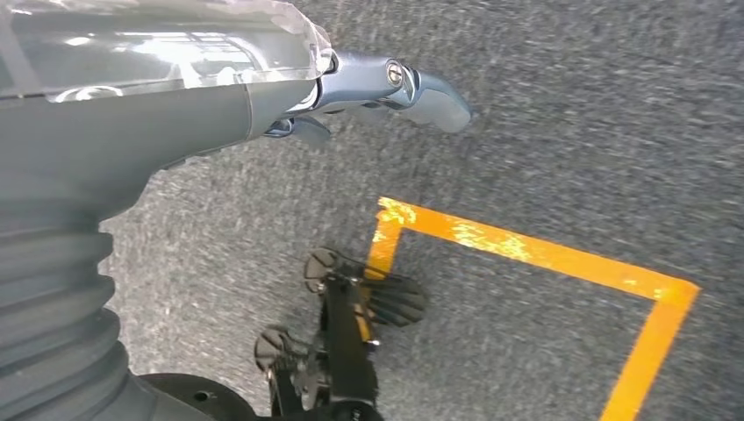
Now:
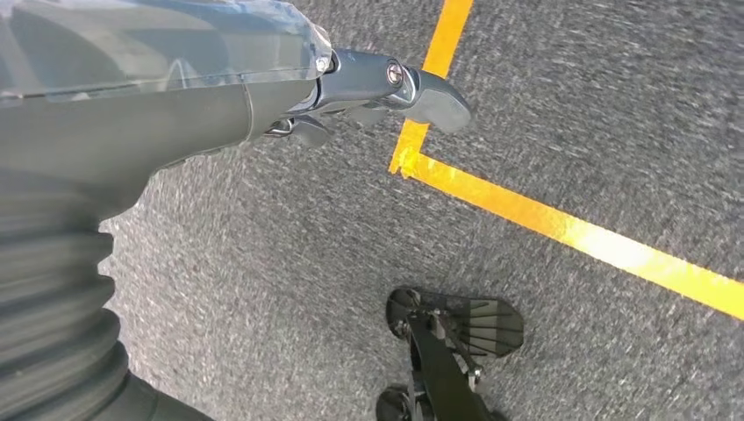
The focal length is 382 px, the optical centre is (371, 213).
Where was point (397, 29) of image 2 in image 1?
out of view
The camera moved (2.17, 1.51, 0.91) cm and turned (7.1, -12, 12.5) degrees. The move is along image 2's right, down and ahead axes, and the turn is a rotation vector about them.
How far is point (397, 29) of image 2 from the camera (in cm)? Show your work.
Same point in image 1: out of view, so can't triangulate
Estimated depth ≈ 44.8 cm
